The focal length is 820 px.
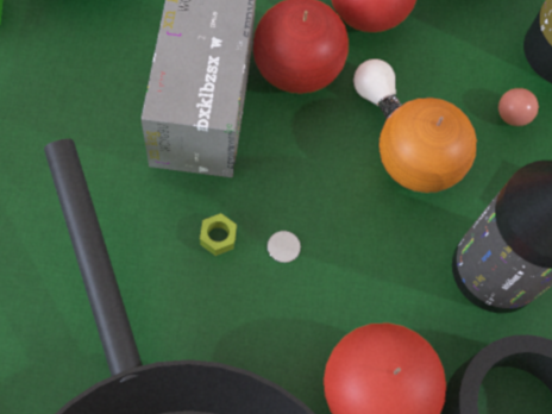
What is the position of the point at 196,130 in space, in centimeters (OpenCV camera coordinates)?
(-5.7, -5.5, 58.3)

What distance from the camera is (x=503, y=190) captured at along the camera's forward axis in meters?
0.530

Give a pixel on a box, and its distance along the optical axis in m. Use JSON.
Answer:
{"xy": [199, 77], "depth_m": 0.592}

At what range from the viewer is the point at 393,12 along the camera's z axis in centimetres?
66.9

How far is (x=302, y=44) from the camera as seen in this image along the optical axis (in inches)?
24.64

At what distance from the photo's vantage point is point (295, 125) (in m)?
0.674

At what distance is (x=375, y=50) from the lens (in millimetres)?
708

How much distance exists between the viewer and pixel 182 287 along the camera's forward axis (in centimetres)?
61.5

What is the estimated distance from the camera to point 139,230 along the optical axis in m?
0.630

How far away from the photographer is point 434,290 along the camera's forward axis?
62.9 centimetres
